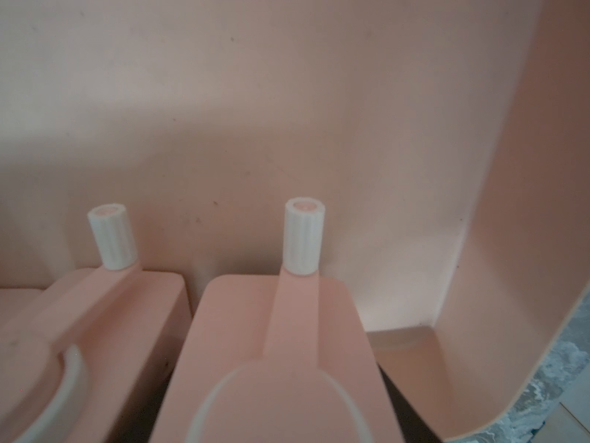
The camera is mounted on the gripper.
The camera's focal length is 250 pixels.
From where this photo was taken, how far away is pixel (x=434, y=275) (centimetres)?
Roughly 13.2 centimetres from the viewpoint.
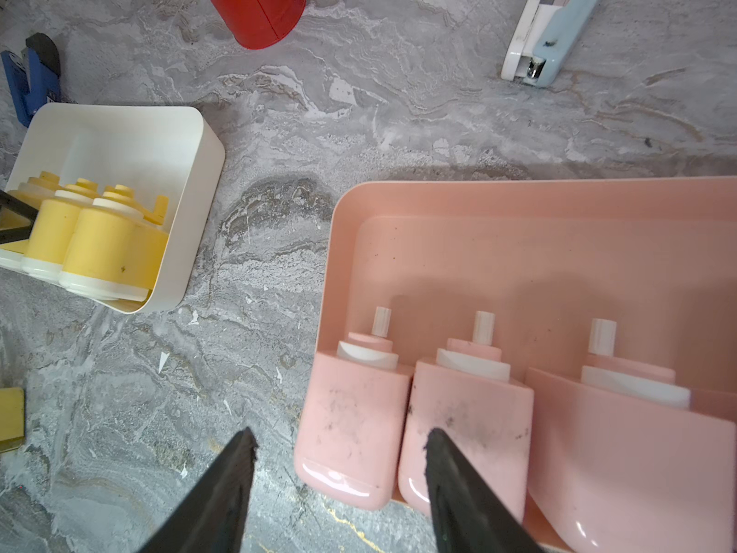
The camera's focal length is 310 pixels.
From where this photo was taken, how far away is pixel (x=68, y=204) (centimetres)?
Roughly 23.4 centimetres from the viewpoint.
